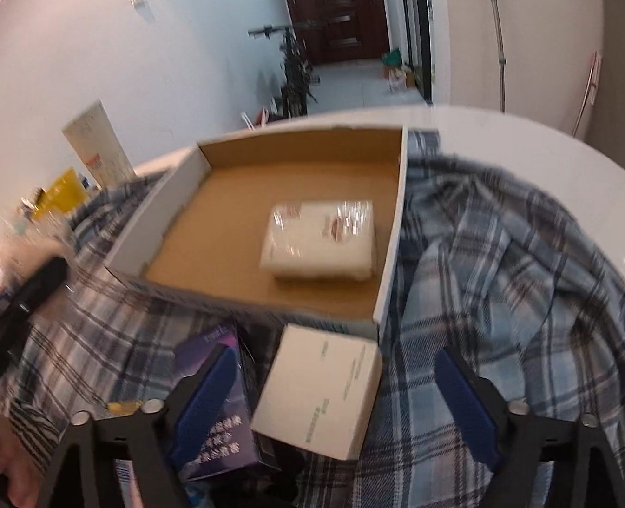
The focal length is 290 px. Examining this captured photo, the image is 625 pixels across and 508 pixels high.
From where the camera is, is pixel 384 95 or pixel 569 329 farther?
pixel 384 95

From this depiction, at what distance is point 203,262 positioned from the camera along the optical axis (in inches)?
9.32

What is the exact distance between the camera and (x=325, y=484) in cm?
11.3

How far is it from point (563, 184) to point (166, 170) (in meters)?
0.479

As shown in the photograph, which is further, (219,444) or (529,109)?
(529,109)

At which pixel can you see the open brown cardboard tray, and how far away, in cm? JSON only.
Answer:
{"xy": [225, 227], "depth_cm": 25.7}

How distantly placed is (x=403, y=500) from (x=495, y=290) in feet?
0.421

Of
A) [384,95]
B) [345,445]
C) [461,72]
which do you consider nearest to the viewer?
[345,445]

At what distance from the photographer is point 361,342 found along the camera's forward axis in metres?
0.113

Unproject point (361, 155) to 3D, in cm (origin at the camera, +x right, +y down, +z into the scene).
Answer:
(4.6, -9.5, 26.0)

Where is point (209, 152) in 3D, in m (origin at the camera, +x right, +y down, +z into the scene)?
(-0.124, -0.121, 0.311)

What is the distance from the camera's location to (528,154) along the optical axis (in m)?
0.256

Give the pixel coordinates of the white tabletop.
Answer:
[613, 221]

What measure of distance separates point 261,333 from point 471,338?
5.10 inches

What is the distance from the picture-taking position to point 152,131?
3.185 feet

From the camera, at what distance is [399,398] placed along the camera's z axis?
12.8 cm

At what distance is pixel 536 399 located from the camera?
0.341 ft

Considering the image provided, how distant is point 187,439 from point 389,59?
3296mm

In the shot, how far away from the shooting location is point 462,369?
3.21 inches
